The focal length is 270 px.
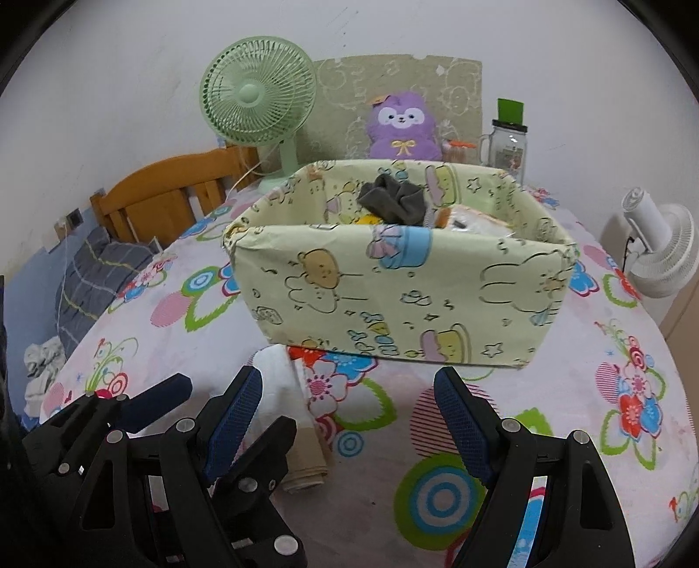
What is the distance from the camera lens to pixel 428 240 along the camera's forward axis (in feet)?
0.364

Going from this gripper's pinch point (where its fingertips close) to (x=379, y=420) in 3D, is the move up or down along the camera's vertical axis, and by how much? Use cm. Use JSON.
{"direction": "down", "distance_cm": 3.6}

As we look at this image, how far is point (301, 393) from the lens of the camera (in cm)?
16.1

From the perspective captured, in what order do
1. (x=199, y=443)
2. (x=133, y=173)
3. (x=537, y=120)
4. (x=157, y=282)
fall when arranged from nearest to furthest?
(x=199, y=443), (x=157, y=282), (x=537, y=120), (x=133, y=173)

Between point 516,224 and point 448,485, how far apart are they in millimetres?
179

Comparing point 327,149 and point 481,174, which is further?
point 327,149

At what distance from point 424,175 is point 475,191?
5.1 cm

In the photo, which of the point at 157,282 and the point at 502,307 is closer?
the point at 502,307

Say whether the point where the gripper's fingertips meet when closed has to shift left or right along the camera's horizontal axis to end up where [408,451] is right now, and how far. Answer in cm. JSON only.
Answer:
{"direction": "right", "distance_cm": 3.3}

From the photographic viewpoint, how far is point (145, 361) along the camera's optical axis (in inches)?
7.69

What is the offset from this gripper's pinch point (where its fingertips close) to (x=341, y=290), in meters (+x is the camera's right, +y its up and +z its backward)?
(-0.004, 0.041, -0.011)

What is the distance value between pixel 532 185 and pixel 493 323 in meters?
0.556

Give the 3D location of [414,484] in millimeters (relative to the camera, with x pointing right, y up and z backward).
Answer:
(36, -98, -116)

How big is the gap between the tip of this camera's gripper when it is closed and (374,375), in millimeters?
48

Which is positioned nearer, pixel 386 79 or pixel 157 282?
pixel 157 282

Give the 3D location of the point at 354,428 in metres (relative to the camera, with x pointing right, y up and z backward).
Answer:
(0.004, -0.076, -0.146)

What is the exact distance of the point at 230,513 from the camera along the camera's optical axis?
0.061 m

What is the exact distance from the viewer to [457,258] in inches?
4.44

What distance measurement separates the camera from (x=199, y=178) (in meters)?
0.647

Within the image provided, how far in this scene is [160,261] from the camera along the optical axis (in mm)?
338

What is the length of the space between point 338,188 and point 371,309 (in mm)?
157

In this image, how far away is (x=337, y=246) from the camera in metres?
0.121

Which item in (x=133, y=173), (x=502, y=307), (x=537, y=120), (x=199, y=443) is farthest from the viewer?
(x=133, y=173)

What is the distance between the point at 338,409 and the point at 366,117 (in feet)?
1.975

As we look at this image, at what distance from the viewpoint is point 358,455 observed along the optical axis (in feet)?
0.438

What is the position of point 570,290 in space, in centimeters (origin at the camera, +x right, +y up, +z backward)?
(23.2, 1.0, -20.8)

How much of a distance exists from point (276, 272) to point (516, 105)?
19.84 inches
